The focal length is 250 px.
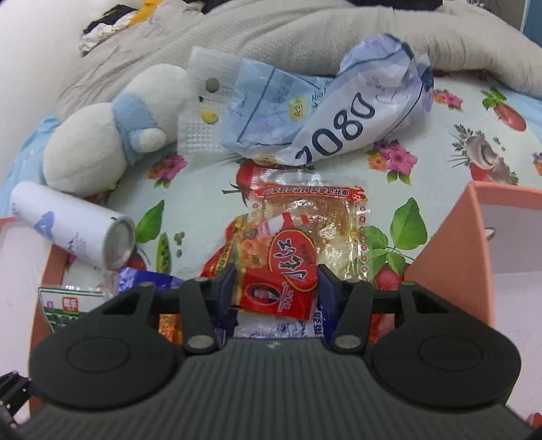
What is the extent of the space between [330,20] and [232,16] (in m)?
0.147

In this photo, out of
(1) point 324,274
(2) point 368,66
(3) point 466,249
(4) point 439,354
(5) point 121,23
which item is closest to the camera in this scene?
(4) point 439,354

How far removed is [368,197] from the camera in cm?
21.8

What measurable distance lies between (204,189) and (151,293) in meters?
0.184

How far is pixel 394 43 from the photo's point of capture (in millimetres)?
188

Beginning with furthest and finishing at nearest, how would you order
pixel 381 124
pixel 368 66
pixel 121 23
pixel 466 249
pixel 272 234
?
pixel 121 23, pixel 381 124, pixel 368 66, pixel 272 234, pixel 466 249

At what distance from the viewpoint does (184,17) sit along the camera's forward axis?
0.470m

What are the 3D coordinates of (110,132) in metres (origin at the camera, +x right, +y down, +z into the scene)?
(-0.177, -0.082, 0.218)

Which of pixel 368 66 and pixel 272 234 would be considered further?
pixel 368 66

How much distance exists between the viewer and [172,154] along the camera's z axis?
0.290 meters

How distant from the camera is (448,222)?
107 mm

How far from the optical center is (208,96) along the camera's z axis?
0.263 m

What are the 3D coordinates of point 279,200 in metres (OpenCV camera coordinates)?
(0.004, -0.008, 0.222)

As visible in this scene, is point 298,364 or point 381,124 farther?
point 381,124

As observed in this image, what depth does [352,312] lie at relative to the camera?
7.1cm

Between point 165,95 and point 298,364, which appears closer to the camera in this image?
point 298,364

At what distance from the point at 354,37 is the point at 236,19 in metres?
0.174

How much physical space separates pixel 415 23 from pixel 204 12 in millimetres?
504

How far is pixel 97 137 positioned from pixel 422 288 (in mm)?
296

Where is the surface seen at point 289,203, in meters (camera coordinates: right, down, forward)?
(0.012, -0.005, 0.218)

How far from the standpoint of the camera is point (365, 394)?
0.038 m

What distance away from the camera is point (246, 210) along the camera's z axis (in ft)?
0.751

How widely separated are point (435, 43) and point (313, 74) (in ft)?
0.672
